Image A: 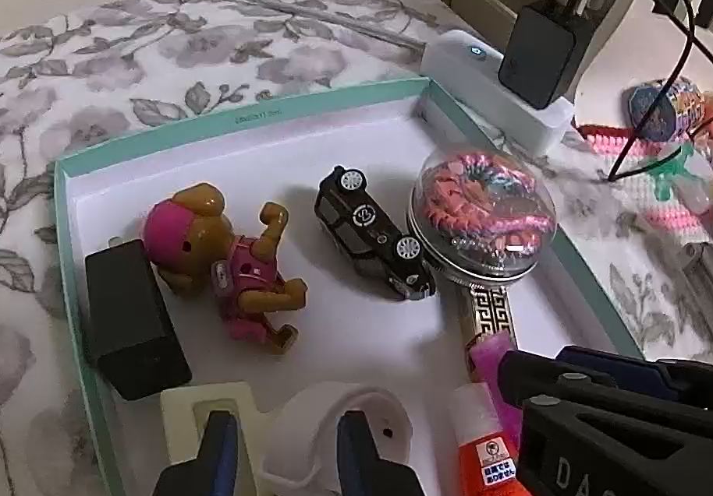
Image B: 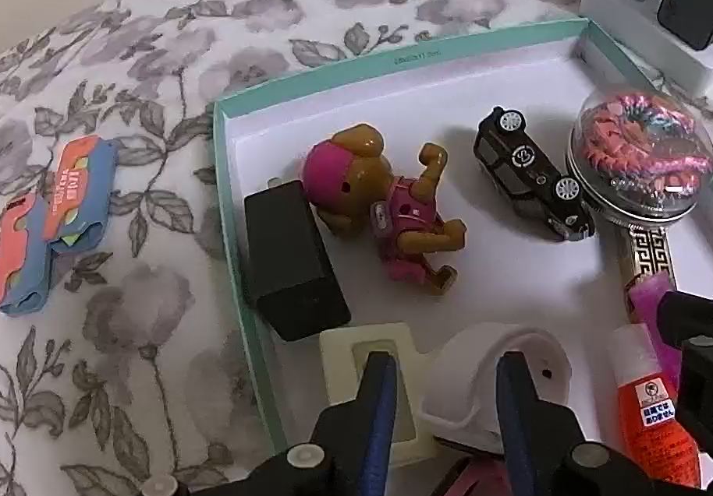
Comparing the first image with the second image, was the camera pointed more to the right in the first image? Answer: Yes
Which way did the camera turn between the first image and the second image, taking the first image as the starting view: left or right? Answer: Left
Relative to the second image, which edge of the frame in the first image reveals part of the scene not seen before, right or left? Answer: Right
